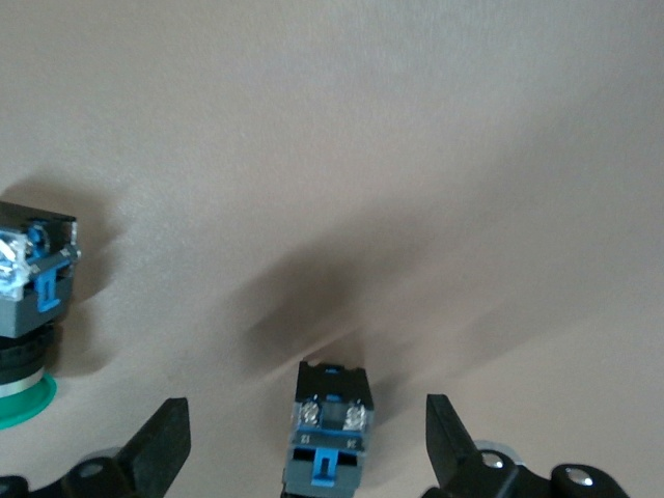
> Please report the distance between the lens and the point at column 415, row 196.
Estimated at 6.1 in.
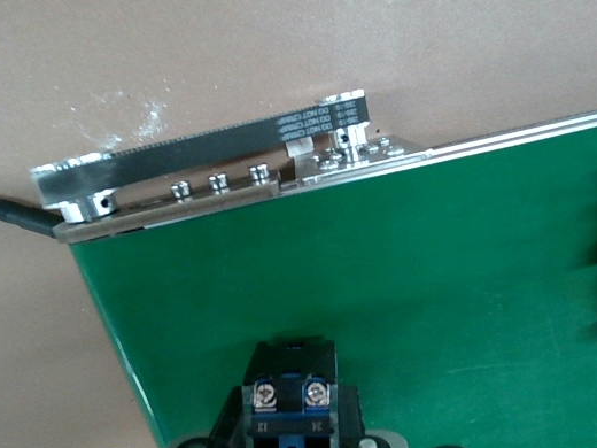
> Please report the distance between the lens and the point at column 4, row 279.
Estimated at 9.1 in.
